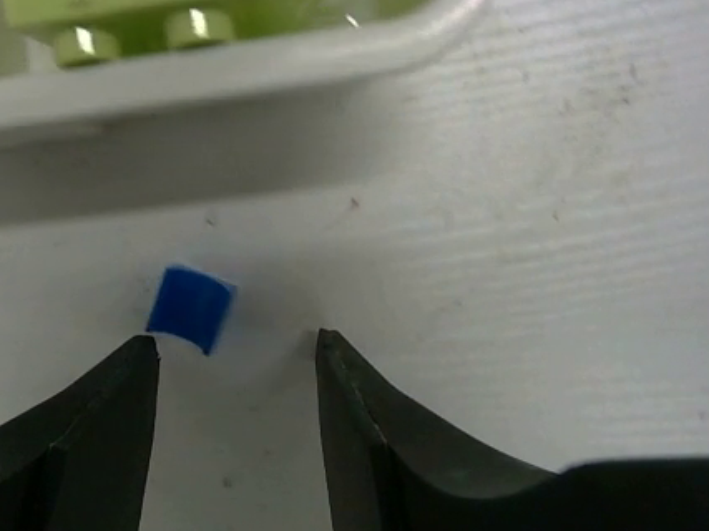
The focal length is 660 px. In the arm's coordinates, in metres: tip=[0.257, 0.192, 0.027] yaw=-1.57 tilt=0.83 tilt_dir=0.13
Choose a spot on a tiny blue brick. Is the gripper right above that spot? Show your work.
Tiny blue brick: at (191, 307)
Going straight down, the gripper lands at: (240, 344)
Gap right in the image: about -0.011 m
Gap up in the image: about 0.009 m
Image right, in the arm's axes = (cos(yaw), sin(yaw)) = (cos(-1.57), sin(-1.57)) = (0.001, -1.000)
Image up, in the arm's axes = (-sin(yaw), cos(yaw)) = (1.000, 0.001)
Move = gap right * image right + gap up * image up = -0.011 * (0.001, -1.000) + 0.009 * (1.000, 0.001) = (0.009, 0.011) m
Target = tip + move = (0.257, 0.192) + (0.009, 0.011) = (0.266, 0.203) m
Length of the move = sqrt(0.009^2 + 0.011^2) = 0.014 m
Lined up (within 0.02 m)? 0.014 < 0.02, so yes
